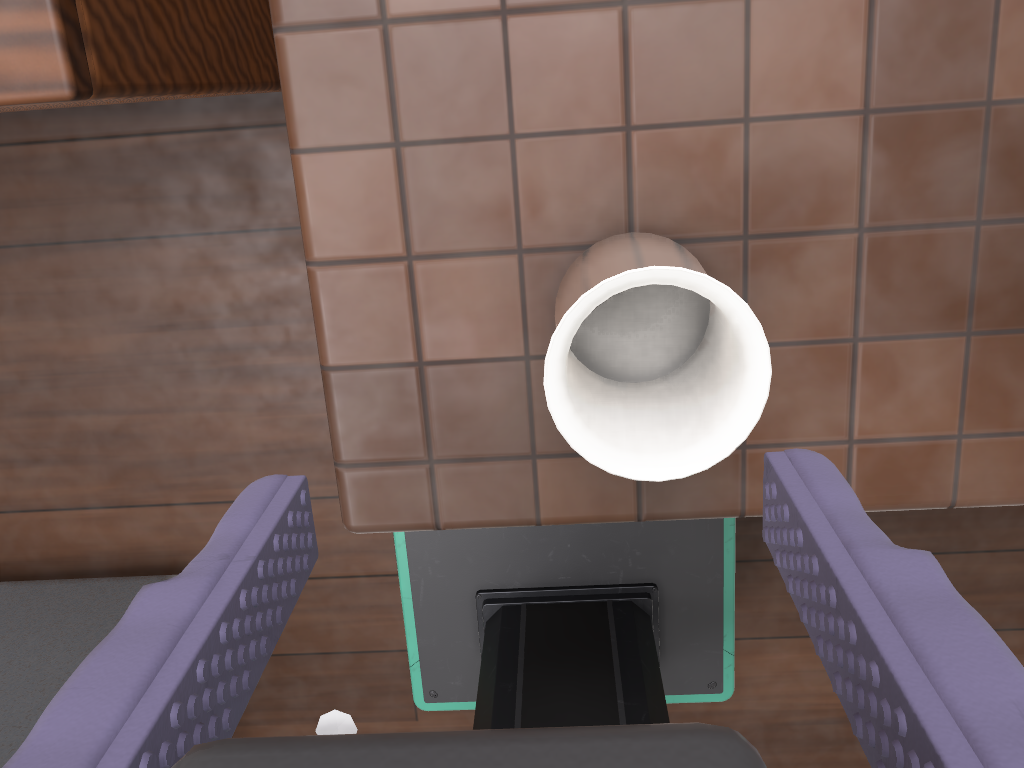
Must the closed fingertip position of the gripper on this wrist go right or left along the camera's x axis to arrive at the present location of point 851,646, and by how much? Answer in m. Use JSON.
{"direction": "right", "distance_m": 0.038}

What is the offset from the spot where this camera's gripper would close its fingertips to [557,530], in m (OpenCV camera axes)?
(0.048, 0.147, 0.898)

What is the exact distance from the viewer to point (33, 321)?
1.270 meters

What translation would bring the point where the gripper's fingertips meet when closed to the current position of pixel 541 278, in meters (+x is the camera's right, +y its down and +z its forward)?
(0.009, -0.070, 0.251)

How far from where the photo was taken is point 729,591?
42.60 inches

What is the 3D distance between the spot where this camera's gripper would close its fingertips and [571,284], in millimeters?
224

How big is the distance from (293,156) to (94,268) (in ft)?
3.139

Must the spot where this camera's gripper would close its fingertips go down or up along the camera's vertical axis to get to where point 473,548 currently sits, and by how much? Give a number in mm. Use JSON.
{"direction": "down", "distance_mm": 170}

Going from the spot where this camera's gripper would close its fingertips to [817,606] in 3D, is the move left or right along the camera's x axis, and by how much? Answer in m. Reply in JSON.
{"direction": "right", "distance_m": 0.039}

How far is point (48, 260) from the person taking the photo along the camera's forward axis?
1.241 metres

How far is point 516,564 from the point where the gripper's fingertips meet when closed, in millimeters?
934

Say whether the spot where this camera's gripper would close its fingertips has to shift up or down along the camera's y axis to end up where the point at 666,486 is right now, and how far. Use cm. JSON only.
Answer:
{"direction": "down", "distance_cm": 2.8}

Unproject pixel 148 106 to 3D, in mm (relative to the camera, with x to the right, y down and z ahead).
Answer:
(-461, -352, 1172)

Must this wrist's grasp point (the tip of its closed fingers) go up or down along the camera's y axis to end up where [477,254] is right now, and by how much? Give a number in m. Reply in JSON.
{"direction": "up", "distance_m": 0.080}

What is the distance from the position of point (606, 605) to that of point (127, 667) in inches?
38.91

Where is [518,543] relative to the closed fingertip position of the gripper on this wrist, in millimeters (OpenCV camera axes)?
(3, 163, 906)

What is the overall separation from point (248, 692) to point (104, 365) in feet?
4.172

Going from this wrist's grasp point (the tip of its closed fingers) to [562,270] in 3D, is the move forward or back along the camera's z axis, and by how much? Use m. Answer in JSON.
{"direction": "forward", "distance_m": 0.249}

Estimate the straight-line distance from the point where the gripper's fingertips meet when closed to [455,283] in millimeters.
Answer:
264

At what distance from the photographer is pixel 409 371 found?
43.5 cm
